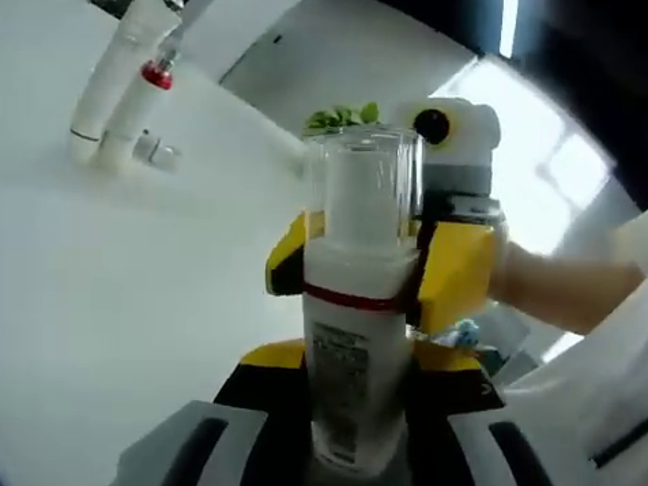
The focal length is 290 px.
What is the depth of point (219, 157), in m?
0.546
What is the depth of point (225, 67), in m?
2.348
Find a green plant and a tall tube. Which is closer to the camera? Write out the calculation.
Green plant: pixel (341, 115), depth ~ 109.0 cm
Tall tube: pixel (365, 169), depth ~ 7.3 cm
Compare the depths: 7.3 < 109.0
Closer to the camera: tall tube
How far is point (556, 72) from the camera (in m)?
2.057
